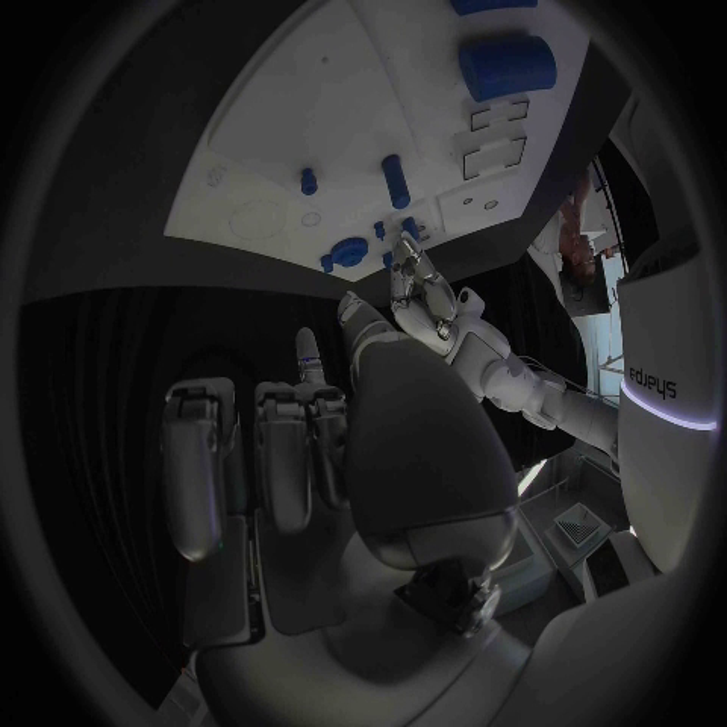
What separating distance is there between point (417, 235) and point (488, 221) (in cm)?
16.4

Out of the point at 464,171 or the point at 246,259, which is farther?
the point at 246,259

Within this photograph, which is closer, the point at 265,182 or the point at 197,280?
the point at 265,182

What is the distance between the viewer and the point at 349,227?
0.833ft

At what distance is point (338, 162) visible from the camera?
134 millimetres

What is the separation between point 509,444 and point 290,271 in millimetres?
1439

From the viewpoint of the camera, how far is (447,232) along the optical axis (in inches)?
12.16

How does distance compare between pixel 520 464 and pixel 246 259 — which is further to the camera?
pixel 520 464

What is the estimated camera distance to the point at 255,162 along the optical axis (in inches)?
4.24

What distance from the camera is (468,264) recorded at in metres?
0.533

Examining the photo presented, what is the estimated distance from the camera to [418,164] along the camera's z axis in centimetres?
15.0

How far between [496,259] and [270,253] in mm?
637

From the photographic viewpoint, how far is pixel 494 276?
1.081 m

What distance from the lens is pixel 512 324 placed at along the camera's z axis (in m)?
1.097

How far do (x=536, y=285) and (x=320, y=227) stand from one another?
1567 mm

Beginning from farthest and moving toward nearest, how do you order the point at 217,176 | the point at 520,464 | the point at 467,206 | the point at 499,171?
the point at 520,464 > the point at 467,206 > the point at 499,171 > the point at 217,176

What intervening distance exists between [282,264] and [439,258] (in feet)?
1.189

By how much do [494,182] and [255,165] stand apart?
0.266 metres

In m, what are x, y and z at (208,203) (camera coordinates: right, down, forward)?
(-0.139, -0.118, 0.134)

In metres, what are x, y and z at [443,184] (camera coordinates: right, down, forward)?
(0.102, -0.174, 0.196)

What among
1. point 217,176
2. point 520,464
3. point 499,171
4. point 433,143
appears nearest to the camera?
point 217,176

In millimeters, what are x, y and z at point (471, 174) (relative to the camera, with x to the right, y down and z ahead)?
(116, -155, 155)

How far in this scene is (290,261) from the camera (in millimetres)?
292
